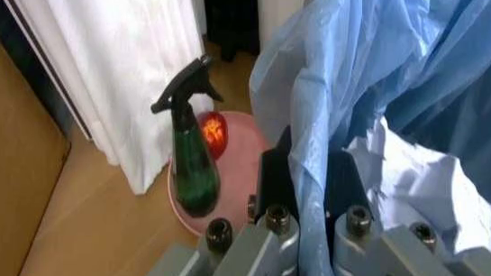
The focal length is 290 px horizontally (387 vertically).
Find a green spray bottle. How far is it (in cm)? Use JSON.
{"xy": [193, 161], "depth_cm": 45.1}
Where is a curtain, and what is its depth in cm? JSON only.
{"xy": [108, 33], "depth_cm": 38.5}
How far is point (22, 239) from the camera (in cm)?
46.8
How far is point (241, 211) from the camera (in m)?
0.527
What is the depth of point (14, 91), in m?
0.451
